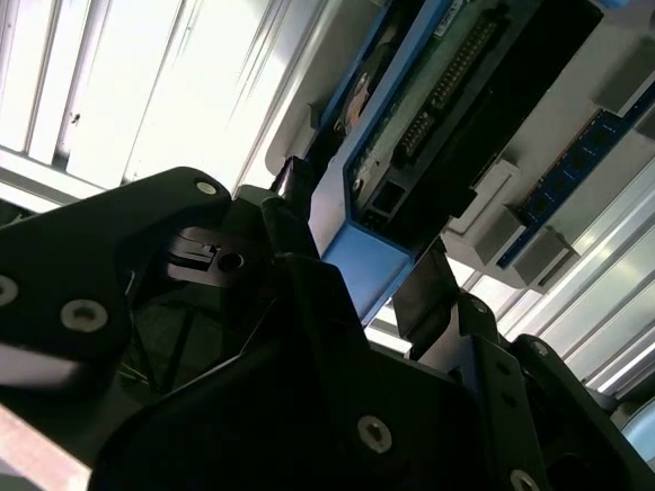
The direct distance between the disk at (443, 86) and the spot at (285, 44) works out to 158mm.
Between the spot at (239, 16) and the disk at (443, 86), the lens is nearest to the disk at (443, 86).
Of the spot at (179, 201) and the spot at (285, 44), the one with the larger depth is the spot at (285, 44).
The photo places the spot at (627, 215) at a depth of 297mm.
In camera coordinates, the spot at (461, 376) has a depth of 99mm.
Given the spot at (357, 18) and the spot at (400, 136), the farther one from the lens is the spot at (357, 18).
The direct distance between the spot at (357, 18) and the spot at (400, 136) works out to 146mm.
